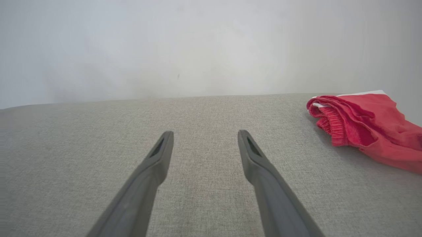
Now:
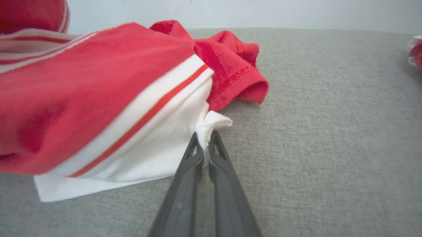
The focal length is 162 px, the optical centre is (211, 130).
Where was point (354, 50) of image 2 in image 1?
[278, 108]
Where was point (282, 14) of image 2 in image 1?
[243, 84]
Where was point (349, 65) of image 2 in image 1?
[272, 117]
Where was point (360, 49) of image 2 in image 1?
[282, 107]
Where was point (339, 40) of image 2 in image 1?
[270, 102]
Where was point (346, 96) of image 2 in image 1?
[265, 134]
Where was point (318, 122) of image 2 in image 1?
hidden
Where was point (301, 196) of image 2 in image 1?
[232, 184]
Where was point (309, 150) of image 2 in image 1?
[239, 163]
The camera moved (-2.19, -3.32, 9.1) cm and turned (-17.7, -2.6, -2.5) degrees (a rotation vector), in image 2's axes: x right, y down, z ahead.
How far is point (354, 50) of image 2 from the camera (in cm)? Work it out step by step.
Match in image 1: (278, 108)
Lens distortion: too large to triangulate
Depth by eye ≈ 17.7 cm
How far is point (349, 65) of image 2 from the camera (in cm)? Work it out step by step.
Match in image 1: (272, 117)
Lens distortion: too large to triangulate
Depth by eye ≈ 15.8 cm
